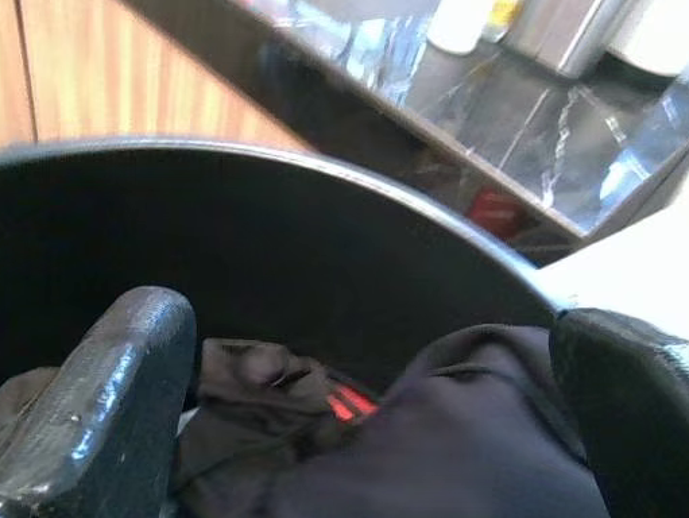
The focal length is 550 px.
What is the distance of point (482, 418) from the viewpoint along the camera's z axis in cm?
14.8

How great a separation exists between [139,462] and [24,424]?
0.60 inches

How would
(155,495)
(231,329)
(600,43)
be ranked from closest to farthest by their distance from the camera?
1. (155,495)
2. (231,329)
3. (600,43)

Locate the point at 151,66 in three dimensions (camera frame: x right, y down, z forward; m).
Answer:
(-0.282, -0.282, 0.790)

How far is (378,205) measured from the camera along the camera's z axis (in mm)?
269

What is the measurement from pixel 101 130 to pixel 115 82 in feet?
0.327

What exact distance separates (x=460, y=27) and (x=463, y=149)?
0.732ft

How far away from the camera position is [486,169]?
48.9 centimetres

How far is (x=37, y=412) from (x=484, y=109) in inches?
22.11

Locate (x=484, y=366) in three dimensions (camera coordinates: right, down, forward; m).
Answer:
(0.045, 0.034, 0.176)

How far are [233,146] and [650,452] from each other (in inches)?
8.53

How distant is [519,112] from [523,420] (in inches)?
19.63

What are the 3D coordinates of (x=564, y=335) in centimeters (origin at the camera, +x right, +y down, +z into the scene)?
(4.0, 1.4, 9.9)

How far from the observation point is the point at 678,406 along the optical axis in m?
0.069

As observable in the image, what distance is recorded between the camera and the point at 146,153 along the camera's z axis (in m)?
0.238

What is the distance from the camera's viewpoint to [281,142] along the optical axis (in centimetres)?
65.1

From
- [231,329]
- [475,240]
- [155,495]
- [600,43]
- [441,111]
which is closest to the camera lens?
[155,495]

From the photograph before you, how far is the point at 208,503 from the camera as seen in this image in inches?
11.29

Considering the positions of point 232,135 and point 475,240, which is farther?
point 232,135

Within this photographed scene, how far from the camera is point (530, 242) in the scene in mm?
476

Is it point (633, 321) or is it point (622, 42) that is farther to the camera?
point (622, 42)

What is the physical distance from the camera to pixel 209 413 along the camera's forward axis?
12.84 inches

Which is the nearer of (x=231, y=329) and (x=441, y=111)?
(x=231, y=329)
